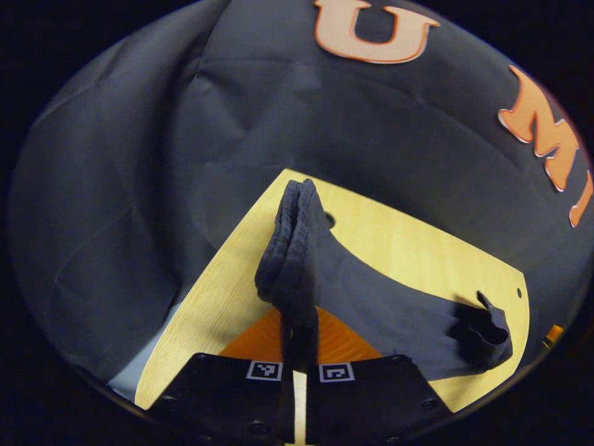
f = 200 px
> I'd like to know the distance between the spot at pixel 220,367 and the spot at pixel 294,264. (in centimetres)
About 9.7 centimetres.
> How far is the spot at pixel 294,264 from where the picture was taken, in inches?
About 5.6 inches.
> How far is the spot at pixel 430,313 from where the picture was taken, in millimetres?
About 250 millimetres.
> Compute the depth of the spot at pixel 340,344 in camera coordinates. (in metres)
About 0.082 metres.
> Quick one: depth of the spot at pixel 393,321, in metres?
About 0.234 metres.
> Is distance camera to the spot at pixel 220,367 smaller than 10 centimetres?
Yes.
